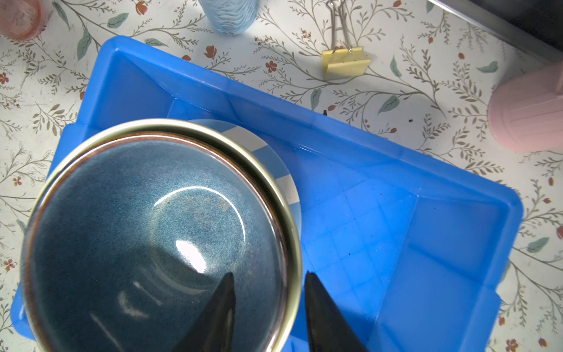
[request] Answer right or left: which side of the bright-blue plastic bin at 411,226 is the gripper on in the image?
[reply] Left
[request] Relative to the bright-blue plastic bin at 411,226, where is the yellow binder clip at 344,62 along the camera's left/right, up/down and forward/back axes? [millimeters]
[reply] 87mm left, 183mm up, 12mm back
